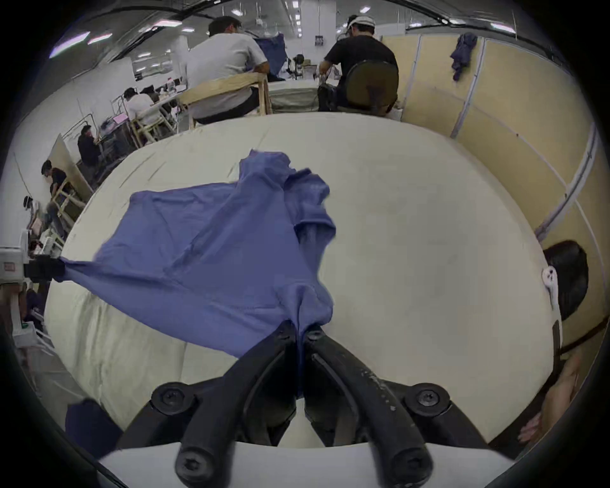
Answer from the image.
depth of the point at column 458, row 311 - 19 centimeters
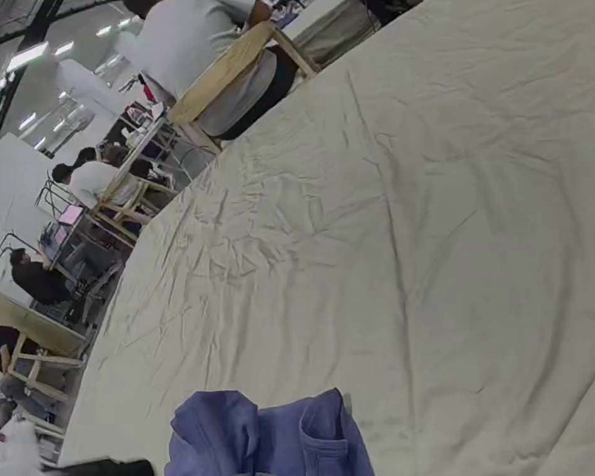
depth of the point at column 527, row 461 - 17 centimeters
